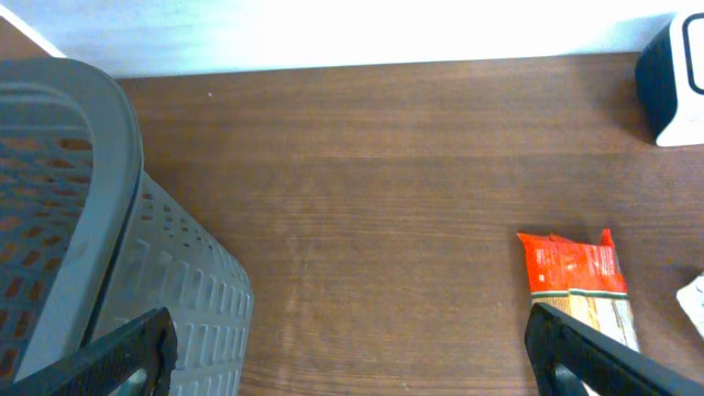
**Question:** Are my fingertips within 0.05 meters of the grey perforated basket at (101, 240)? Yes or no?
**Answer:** No.

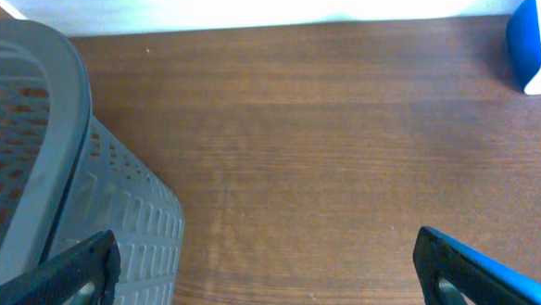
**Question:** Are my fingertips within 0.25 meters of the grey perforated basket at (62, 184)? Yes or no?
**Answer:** Yes.

